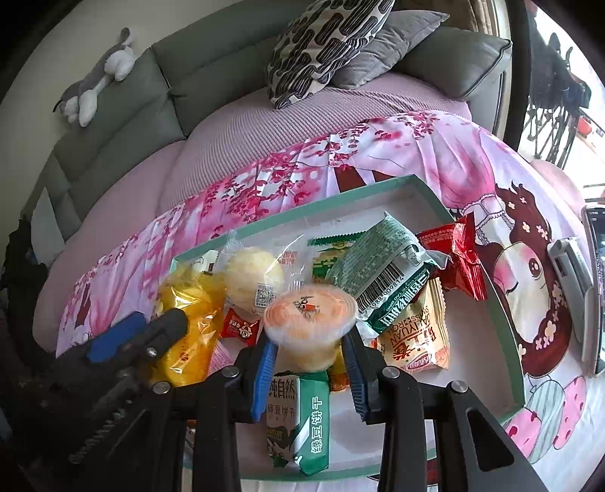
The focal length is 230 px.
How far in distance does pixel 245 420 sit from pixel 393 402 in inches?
1.95

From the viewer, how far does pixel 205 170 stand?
0.410 metres

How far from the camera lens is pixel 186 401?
65mm

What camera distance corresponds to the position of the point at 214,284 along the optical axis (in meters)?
0.159

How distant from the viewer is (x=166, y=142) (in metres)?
0.730

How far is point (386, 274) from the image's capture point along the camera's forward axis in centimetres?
12.4

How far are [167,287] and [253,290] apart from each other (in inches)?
2.70

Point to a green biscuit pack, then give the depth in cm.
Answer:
[303, 420], 11.9 cm

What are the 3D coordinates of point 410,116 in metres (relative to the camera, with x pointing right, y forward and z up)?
(0.177, 0.307, 0.256)

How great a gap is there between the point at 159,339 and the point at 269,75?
591mm

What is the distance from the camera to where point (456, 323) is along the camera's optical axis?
151mm

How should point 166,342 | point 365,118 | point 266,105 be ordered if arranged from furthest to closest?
point 266,105, point 365,118, point 166,342

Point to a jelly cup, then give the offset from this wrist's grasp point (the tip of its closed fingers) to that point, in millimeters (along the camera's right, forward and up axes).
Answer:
[310,316], offset (1, -21, 13)

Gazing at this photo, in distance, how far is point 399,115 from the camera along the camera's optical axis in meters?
0.323

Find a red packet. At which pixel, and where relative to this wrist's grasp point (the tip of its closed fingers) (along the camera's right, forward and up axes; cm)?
(458,254), offset (9.8, 0.0, 4.5)

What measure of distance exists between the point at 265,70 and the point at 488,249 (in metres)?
0.646

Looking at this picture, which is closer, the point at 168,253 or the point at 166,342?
the point at 166,342

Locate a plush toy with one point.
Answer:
(98, 76)

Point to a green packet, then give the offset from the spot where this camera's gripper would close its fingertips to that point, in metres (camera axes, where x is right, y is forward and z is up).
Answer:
(378, 265), offset (0.041, 0.001, 0.037)

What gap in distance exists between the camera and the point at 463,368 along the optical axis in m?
0.132

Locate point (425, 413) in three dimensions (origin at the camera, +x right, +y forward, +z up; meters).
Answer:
(0.042, 0.063, -0.052)

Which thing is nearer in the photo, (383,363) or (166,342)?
(383,363)
